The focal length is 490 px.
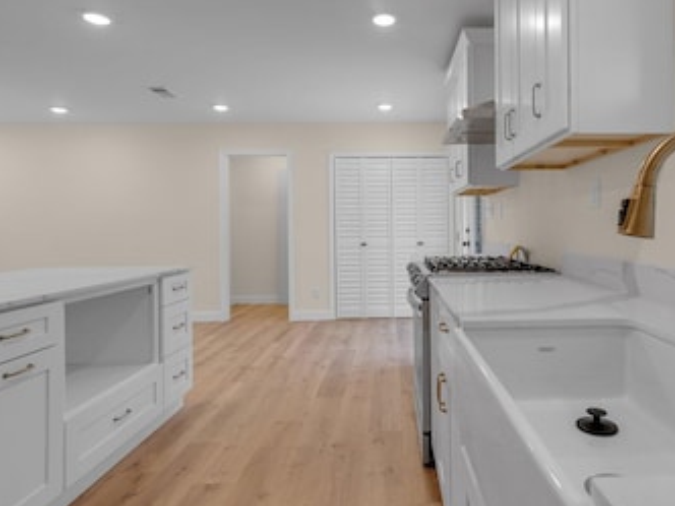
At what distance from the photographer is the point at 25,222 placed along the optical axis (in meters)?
6.35

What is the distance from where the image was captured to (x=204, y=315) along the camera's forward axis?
19.8 feet

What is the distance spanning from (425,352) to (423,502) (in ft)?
1.91

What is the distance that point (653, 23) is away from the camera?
1.28m

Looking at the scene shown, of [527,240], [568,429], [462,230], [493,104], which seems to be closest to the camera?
[568,429]

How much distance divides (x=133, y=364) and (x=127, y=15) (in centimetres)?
205

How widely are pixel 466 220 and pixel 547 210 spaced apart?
287cm

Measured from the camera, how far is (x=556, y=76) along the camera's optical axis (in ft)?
4.55

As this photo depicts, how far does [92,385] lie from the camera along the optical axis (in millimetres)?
2384

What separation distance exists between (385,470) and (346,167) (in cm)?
418

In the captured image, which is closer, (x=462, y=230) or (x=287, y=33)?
(x=287, y=33)

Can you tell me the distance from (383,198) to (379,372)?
2660 mm

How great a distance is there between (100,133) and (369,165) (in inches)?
125

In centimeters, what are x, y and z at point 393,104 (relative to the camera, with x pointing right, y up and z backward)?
(61, 153, -499)

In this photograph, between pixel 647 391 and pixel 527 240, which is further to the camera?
pixel 527 240

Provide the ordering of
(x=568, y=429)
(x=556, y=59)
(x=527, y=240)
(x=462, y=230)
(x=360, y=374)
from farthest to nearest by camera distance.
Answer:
(x=462, y=230) → (x=360, y=374) → (x=527, y=240) → (x=556, y=59) → (x=568, y=429)

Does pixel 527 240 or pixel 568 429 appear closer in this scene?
pixel 568 429

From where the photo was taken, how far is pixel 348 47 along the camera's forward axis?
11.4 feet

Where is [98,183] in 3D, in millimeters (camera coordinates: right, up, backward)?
(-2745, 828, -6236)

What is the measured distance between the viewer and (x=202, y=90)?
4680 millimetres

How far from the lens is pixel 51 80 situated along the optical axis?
14.7ft

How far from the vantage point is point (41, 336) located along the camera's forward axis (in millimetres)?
1884

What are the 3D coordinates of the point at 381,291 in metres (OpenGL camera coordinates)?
(0.57, -0.45, -5.84)
